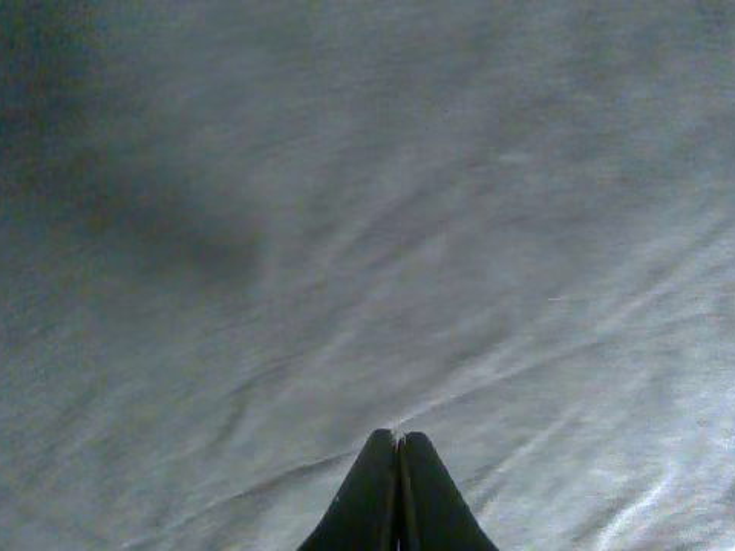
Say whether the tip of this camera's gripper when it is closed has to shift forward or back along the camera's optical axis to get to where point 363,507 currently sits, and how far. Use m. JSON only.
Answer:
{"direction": "back", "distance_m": 0.031}

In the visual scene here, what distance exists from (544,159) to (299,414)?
0.102 metres

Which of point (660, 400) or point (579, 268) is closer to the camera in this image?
point (579, 268)

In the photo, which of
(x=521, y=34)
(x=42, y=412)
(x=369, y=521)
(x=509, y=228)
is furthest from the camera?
(x=42, y=412)

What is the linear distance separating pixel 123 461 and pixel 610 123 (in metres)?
0.172

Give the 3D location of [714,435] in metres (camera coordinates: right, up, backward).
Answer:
(0.122, -0.056, -0.166)

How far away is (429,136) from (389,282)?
4.0 cm

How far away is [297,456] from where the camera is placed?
0.162 meters

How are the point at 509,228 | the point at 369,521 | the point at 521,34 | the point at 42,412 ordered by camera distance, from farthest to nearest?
the point at 42,412, the point at 509,228, the point at 521,34, the point at 369,521

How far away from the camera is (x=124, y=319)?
5.41 inches

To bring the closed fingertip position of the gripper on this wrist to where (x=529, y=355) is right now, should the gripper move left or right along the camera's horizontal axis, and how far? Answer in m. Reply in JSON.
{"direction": "right", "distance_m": 0.044}

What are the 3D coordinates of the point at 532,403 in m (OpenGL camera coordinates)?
(0.053, -0.041, -0.156)

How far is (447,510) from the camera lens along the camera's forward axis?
0.062 meters

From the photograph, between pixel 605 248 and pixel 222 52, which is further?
pixel 605 248

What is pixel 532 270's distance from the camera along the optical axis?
13.5cm

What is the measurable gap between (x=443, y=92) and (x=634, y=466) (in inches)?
5.77

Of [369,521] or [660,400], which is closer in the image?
[369,521]

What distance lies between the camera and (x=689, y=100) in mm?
117

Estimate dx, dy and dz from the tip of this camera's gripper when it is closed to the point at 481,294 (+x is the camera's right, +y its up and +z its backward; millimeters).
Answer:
(27, 29, -43)

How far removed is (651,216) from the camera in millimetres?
130

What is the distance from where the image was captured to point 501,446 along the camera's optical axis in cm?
16.4

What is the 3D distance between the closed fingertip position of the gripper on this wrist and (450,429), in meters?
0.070

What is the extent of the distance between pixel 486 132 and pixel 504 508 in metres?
0.135

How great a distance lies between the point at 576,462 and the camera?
169mm

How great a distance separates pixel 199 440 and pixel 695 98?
0.168 metres

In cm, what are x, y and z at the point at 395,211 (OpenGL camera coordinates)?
(0.7, 1.6, -12.7)

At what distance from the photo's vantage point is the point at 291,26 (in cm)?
10.8
